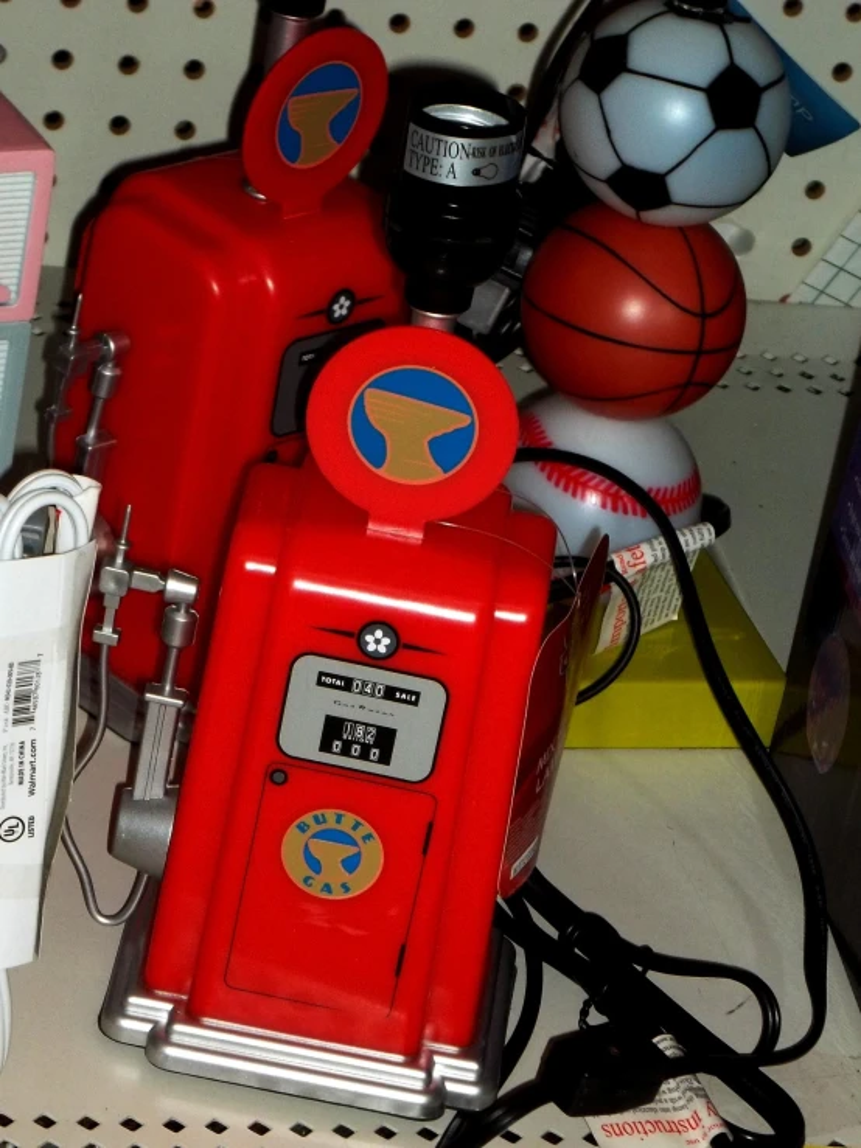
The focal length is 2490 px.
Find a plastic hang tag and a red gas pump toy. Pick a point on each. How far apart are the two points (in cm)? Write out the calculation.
Plastic hang tag: pixel (549, 720), depth ≈ 77.8 cm
Red gas pump toy: pixel (356, 757), depth ≈ 74.4 cm
Difference in the image plane ≈ 6.0 cm
Depth difference = 77.8 - 74.4 = 3.4 cm
Total distance = √(difference in the image plane² + depth difference²) = √(6.0² + 3.4²) = 6.9 cm
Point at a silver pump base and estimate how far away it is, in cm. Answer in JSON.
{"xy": [302, 1055], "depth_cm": 76.6}
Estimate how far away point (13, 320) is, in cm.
76.2
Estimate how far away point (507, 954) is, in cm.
81.8
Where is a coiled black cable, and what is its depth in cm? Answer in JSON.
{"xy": [752, 754], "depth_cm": 87.5}
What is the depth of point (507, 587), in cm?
73.5
